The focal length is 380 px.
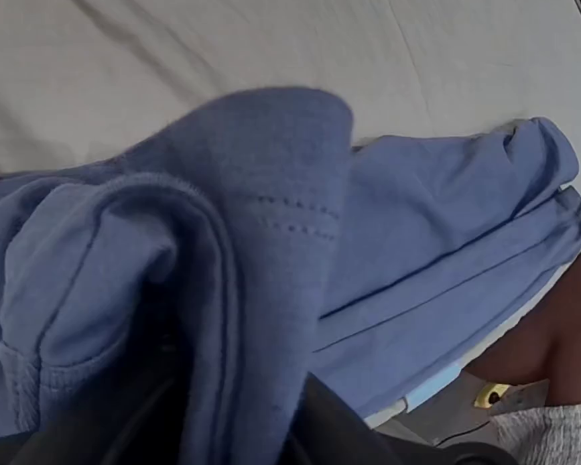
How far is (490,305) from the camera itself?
24.3 cm

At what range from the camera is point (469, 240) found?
240 mm

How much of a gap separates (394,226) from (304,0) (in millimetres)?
153

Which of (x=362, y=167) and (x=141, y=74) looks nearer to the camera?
(x=141, y=74)

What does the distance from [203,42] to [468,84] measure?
0.223m

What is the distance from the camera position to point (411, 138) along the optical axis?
234 millimetres

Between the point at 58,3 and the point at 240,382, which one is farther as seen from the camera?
the point at 58,3

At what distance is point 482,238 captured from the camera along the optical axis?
243 mm

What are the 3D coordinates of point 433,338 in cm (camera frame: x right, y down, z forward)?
(8.7, 6.5, 21.9)

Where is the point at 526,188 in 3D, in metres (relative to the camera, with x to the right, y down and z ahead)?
(0.187, -0.025, 0.269)

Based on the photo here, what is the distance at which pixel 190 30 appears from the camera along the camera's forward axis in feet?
0.597

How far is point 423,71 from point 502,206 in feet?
0.374

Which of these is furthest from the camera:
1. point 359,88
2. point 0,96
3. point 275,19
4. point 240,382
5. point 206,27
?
point 359,88

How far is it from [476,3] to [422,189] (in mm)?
249

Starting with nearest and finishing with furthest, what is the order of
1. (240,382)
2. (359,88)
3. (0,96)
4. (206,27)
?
1. (240,382)
2. (0,96)
3. (206,27)
4. (359,88)

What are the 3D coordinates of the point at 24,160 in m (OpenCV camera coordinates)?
(-0.121, -0.029, 0.143)

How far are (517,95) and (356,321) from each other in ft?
0.933

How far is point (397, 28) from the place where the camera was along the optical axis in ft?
0.830

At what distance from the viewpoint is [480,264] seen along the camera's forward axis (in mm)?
239

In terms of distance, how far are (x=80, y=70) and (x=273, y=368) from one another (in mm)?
165

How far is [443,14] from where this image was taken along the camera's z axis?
11.12 inches

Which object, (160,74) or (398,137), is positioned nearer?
(160,74)

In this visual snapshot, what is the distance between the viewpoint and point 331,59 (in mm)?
222
